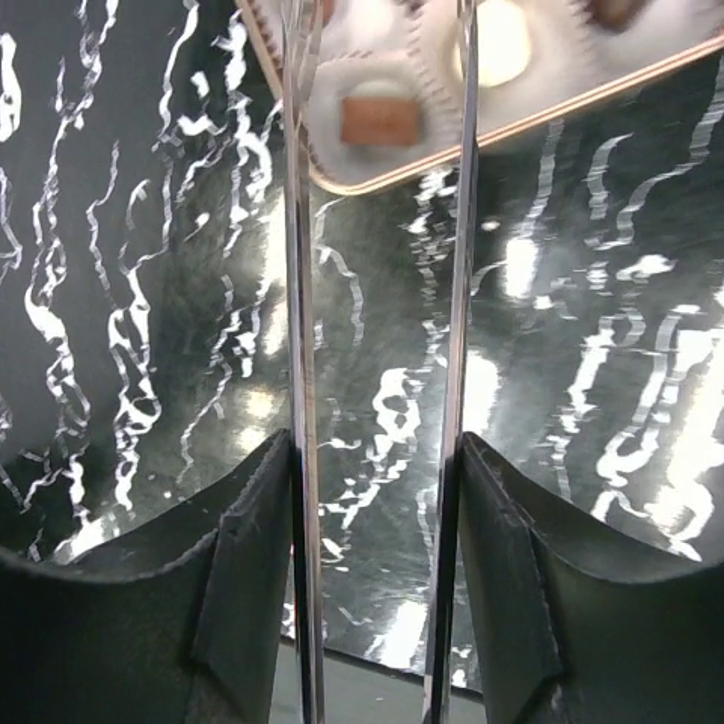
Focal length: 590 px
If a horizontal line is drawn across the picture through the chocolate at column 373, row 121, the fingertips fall below it.
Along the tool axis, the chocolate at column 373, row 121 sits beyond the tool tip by 18.4cm.
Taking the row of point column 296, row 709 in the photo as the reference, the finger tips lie above it.
